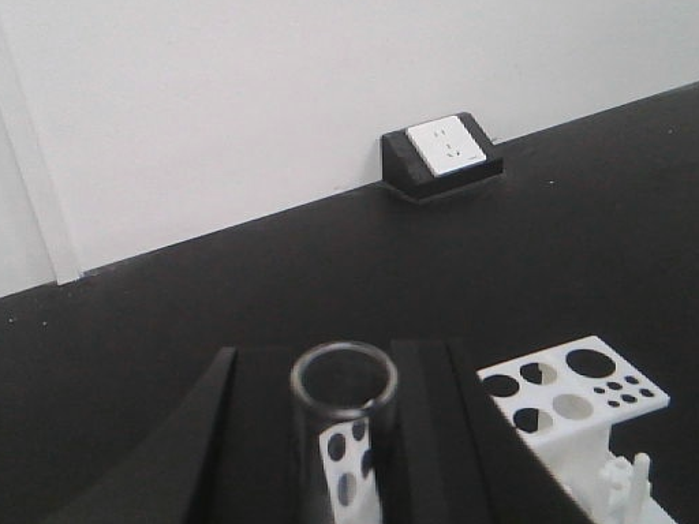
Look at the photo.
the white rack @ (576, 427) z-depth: 40.5 cm
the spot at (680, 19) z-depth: 110.6 cm
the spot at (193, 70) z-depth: 75.2 cm
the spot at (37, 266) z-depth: 76.3 cm
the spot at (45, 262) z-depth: 76.6 cm
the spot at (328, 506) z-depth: 10.1 cm
